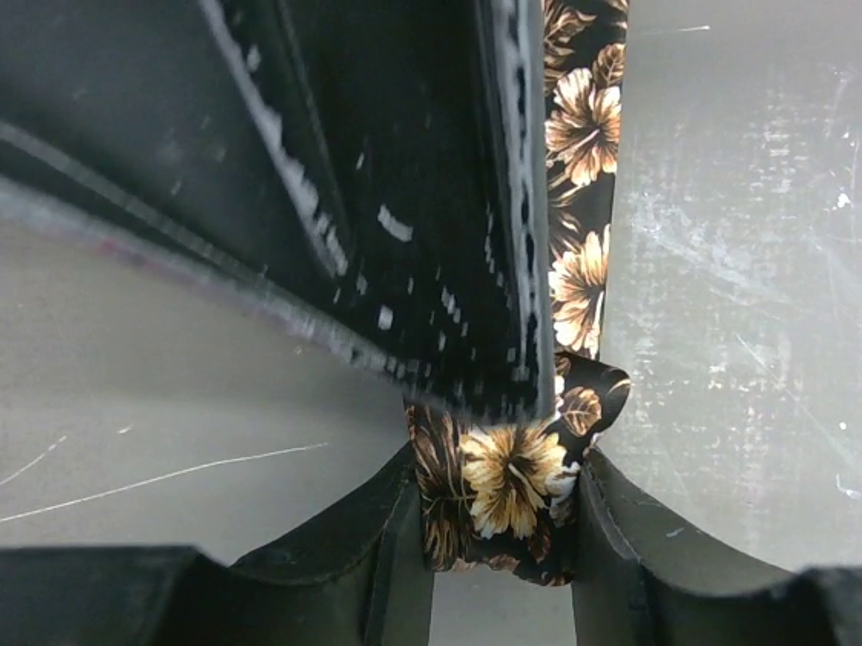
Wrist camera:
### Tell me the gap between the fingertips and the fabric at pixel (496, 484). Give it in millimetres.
41 millimeters

